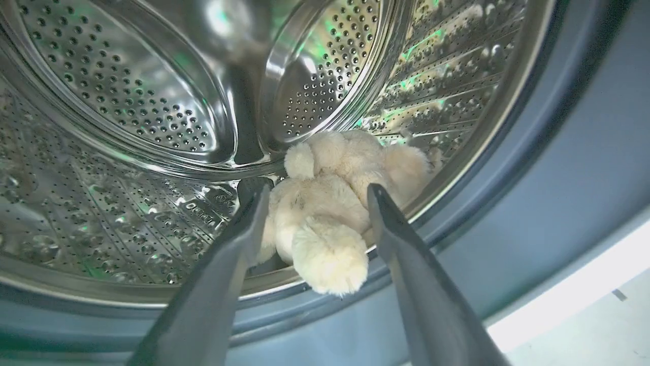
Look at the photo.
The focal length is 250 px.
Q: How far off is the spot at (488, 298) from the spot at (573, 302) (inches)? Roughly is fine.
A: Best guess: 4 inches.
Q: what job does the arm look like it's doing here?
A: It looks like it's loading or unloading a soft toy at a washing machine.
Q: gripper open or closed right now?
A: It's open, with the two fingers spread apart.
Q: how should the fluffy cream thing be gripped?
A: gently, by its body
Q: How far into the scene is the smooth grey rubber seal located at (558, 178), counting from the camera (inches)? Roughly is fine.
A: Its depth is about 6 inches.
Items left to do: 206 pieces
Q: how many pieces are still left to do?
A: There are 206 pieces left to do.
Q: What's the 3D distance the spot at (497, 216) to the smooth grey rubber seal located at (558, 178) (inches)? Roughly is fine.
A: 2 inches or so.
